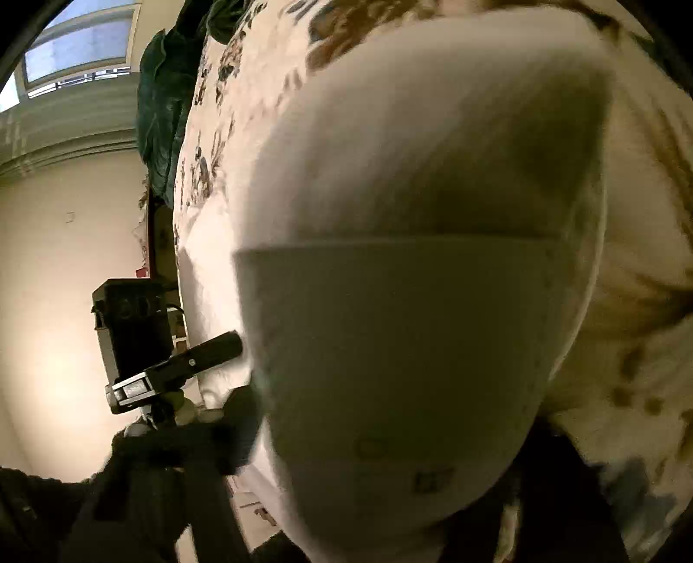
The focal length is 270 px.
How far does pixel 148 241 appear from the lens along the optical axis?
1.635 meters

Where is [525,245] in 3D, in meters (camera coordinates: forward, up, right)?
(0.060, 0.013, 0.049)

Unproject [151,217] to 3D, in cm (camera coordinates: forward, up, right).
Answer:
(165.6, 58.9, -151.1)

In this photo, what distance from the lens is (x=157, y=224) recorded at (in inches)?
69.88

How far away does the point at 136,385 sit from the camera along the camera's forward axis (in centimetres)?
16.2

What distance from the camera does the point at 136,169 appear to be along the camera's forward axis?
1.690 meters

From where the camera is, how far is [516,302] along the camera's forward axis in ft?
0.200

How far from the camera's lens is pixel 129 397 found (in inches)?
6.17

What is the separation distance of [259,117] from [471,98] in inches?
7.17

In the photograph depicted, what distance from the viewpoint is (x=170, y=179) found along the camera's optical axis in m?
1.064

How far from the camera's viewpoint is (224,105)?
0.844 ft

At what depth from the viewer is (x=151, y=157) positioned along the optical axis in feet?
3.170

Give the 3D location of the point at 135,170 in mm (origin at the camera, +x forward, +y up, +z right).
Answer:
(1686, 1096, -1883)
